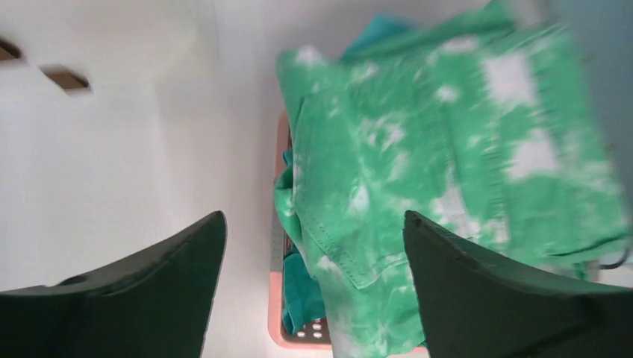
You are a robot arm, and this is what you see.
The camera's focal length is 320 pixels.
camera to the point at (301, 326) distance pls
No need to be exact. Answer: I'd estimate 28 cm.
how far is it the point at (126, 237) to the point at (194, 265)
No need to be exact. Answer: Approximately 30 cm.
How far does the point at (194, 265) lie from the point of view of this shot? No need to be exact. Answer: Somewhere near 10 cm.
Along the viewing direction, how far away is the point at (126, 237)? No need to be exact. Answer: Somewhere near 35 cm.
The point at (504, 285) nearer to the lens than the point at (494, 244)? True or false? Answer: True.
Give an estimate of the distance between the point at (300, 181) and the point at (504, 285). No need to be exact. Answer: roughly 17 cm
